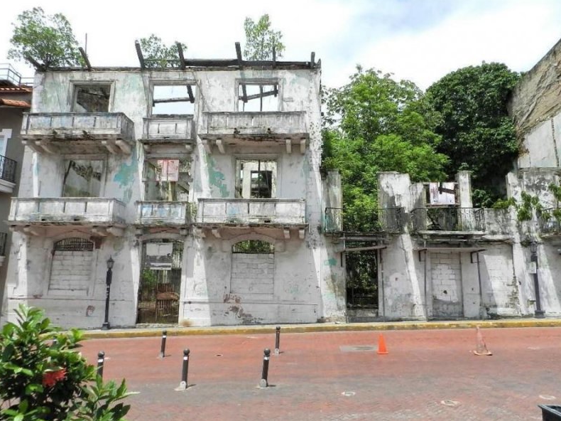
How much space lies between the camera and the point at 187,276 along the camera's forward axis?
17938 millimetres

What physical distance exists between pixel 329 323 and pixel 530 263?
10.1 meters

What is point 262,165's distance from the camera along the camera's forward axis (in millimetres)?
20203

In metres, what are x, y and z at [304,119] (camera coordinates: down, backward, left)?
(-4.33, -18.08, -1.16)

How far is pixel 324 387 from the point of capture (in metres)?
8.09

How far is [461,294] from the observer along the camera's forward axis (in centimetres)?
1806

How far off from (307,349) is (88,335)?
946cm

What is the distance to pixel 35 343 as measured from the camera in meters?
2.99

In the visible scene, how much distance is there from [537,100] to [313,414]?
26.5m

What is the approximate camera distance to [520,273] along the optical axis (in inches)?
713

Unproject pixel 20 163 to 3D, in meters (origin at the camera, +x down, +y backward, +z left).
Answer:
(-2.50, -20.20, 13.75)

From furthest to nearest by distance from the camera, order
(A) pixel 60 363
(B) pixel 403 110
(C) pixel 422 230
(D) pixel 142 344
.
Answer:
(B) pixel 403 110 → (C) pixel 422 230 → (D) pixel 142 344 → (A) pixel 60 363

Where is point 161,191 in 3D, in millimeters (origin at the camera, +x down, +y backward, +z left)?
(-1020, -20641, 6437)

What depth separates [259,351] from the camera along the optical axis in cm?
1219

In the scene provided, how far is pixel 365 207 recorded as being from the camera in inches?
781

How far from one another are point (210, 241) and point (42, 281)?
822 cm

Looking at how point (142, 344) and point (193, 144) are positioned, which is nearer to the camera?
point (142, 344)

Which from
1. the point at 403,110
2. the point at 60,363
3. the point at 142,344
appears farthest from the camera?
the point at 403,110

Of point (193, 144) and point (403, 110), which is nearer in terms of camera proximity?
point (193, 144)

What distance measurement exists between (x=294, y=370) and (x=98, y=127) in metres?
14.9

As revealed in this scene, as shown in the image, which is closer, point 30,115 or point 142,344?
point 142,344

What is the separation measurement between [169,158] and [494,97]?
24.0m

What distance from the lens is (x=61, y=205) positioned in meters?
17.6
